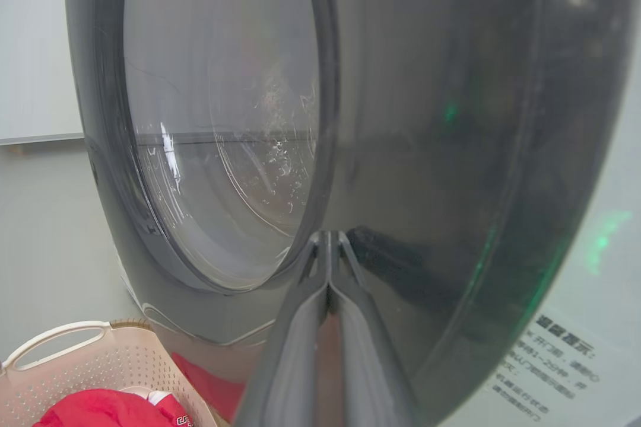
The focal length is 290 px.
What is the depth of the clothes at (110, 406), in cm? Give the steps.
Actual span ≈ 15.6 cm
Endpoints: (51, 406), (183, 406)
Span in pixels = 183 - 51 = 132 px
Distance = focal length * actual span / span in pixels = 290 * 15.6 / 132 = 34.3 cm
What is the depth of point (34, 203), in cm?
73.2
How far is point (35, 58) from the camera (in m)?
0.785
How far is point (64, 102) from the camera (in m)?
0.892
